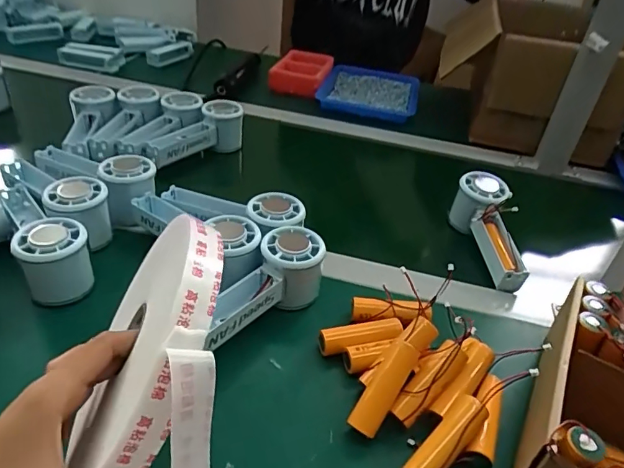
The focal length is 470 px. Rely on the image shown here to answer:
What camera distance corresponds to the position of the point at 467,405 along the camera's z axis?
0.339 m

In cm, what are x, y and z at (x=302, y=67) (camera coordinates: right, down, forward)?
(-1.7, -31.1, 88.9)

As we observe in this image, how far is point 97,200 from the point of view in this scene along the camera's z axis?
0.457 metres

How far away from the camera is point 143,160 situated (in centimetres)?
52.1

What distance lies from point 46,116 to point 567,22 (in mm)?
923

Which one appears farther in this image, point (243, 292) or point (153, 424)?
point (243, 292)

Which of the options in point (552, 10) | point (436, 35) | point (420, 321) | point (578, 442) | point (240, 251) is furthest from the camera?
point (436, 35)

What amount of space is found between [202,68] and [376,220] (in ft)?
1.666

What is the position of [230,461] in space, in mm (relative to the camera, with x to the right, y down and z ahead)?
(-56, 155, 324)

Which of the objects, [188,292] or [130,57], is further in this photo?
[130,57]

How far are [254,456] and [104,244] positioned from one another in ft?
0.918

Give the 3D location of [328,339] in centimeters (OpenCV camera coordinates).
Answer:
(1.4, 8.8, 39.6)

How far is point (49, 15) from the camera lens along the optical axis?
1.067 m

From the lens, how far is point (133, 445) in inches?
8.17

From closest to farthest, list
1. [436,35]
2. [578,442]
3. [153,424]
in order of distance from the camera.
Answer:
[153,424], [578,442], [436,35]

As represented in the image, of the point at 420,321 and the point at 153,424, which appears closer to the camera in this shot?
the point at 153,424

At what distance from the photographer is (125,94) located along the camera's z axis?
0.657 metres

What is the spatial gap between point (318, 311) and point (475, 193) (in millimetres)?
236

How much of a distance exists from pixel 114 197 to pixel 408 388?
0.340 m

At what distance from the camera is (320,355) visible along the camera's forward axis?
403 mm

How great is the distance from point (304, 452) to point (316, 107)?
0.625 meters

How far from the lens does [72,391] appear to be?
235 millimetres

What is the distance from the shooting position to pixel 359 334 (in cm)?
40.6
